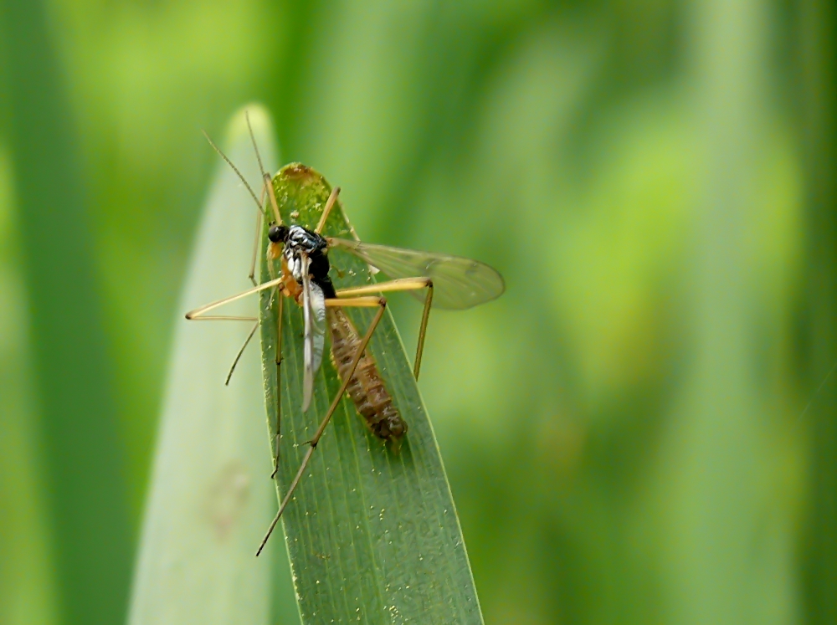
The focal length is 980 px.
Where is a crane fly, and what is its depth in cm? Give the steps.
Pixel: (330, 307)
Edges: (253, 143), (397, 451)
Span in the image = sqrt((397 - 253)^2 + (451 - 143)^2) = 340 px
Real span ≈ 1.7 cm
Depth = focal length * real span / span in the image = 980 * 1.7 / 340 = 4.9 cm
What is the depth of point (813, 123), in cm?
6.1
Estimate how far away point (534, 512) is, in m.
0.064
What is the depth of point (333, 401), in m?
0.044
